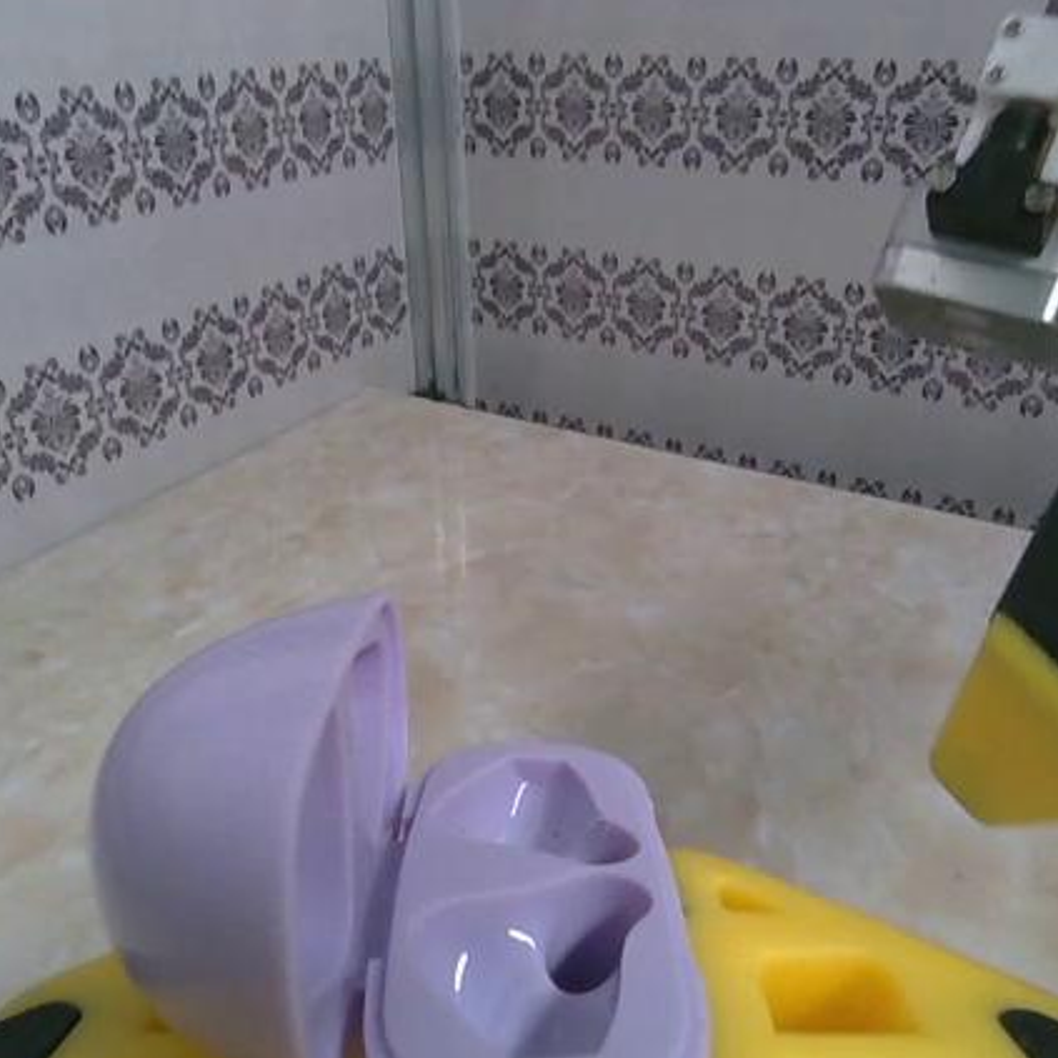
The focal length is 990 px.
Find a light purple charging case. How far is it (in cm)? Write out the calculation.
Position in the image: (486, 919)
Opposite edges: (96, 867), (669, 867)
Size in pixels = 669 - 96 = 573 px
True size ≈ 3.9 cm
Depth = focal length · true size / size in pixels = 990 · 3.9 / 573 = 6.7 cm
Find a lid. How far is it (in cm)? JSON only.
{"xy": [253, 774], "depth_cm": 5.5}
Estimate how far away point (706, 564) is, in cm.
53.7
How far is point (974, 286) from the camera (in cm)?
19.8
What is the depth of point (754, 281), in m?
0.67
